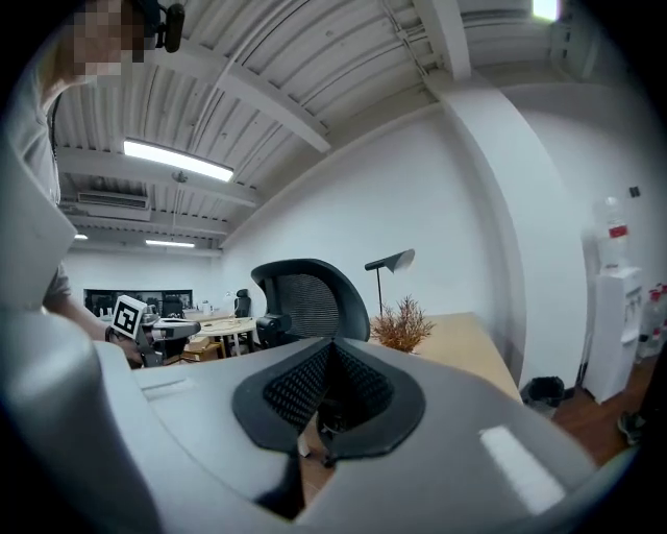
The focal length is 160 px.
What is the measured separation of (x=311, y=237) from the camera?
186.3 cm

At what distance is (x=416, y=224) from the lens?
1196 millimetres

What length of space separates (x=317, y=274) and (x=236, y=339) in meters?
2.829

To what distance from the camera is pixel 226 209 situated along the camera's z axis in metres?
2.885

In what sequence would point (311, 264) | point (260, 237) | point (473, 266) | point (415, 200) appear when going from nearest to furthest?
1. point (311, 264)
2. point (473, 266)
3. point (415, 200)
4. point (260, 237)

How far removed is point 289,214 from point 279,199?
1.254 ft

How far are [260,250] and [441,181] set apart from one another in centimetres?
267.6

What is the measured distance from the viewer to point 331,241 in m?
1.690

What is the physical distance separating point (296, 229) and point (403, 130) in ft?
5.473

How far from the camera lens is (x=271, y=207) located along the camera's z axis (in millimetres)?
2385

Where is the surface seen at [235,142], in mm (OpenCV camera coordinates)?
(-1236, -1498, 1474)

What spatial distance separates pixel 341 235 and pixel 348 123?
1309mm

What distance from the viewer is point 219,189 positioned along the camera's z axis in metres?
1.981

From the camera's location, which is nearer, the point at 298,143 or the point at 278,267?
the point at 278,267

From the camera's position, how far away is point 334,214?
1.668 meters

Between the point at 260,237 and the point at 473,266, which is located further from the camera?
the point at 260,237

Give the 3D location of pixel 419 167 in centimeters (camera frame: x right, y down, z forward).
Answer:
(73.7, -83.1, 114.9)

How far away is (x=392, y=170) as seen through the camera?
1289 mm

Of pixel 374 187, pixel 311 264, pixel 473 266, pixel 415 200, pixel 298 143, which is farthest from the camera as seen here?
pixel 298 143

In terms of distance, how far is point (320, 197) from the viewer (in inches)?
70.19

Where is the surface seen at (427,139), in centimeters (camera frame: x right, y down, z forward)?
(83.7, -111.3, 107.4)

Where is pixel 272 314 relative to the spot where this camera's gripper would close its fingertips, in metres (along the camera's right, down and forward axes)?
(-0.119, 0.051, 0.192)

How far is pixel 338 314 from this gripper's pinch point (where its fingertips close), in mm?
161

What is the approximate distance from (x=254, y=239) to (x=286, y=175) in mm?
1289

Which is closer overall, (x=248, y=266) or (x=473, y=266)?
(x=473, y=266)

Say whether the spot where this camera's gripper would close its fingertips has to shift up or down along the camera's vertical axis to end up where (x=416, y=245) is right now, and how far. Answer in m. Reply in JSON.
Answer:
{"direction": "up", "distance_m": 0.195}

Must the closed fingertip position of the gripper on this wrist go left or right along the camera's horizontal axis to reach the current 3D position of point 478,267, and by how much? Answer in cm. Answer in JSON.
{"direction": "right", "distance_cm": 106.7}
